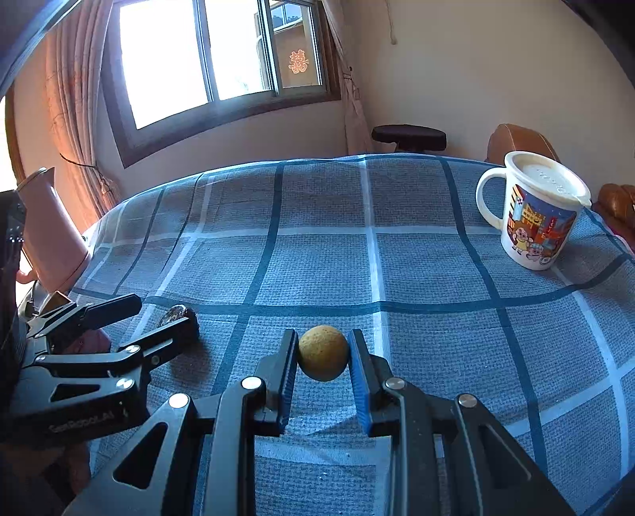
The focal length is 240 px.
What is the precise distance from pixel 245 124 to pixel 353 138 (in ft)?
3.692

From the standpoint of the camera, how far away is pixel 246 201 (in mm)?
282

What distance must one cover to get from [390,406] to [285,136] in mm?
1767

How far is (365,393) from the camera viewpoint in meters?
0.074

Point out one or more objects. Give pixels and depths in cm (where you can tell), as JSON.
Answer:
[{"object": "dark fruit", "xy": [181, 315]}, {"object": "small yellow round fruit", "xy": [324, 352], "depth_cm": 10.4}, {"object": "lid", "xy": [547, 177]}, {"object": "pink jug", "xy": [50, 230]}]

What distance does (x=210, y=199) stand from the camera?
29.3 cm

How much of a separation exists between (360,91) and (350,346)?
8.298 ft

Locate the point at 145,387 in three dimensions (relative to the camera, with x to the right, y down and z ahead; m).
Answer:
(-0.075, 0.049, 0.076)

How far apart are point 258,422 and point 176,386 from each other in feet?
0.387

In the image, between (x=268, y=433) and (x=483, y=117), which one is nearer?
(x=268, y=433)

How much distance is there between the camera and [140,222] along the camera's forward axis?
308mm

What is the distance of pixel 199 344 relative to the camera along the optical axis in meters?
0.167

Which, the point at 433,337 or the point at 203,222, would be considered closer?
the point at 433,337

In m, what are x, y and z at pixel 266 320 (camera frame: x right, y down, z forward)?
(-0.040, 0.036, 0.180)

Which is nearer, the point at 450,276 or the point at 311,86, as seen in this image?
the point at 450,276

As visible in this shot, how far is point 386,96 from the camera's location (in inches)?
69.53

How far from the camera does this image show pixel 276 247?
0.247 m

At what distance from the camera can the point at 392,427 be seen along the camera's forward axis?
6.4 centimetres
